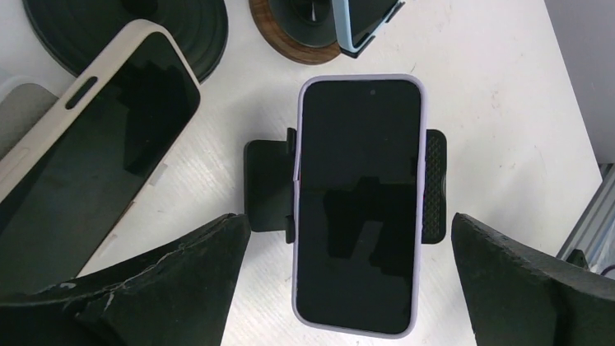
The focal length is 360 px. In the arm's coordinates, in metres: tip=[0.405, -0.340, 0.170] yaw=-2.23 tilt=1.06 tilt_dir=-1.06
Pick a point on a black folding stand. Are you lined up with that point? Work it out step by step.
Black folding stand: pixel (269, 154)
Spot straight below the gripper: (239, 211)
Gap right in the picture ≈ 0.021 m
Gap up in the picture ≈ 0.044 m
Picture right, in the arm's axes = (cos(yaw), sin(yaw)) = (cos(-2.23), sin(-2.23)) = (-0.612, -0.790)
Picture up, in the arm's axes = (-sin(yaw), cos(yaw)) = (0.790, -0.612)
Move = gap right × picture right + gap up × picture up = 0.021 × (-0.612, -0.790) + 0.044 × (0.790, -0.612) = (0.022, -0.044) m
Target = tip + move = (0.405, -0.340) + (0.022, -0.044) = (0.427, -0.384) m
Distance to move = √(0.022² + (-0.044)²) = 0.049 m
Lined up (within 0.02 m)? 0.049 ≥ 0.02, so no
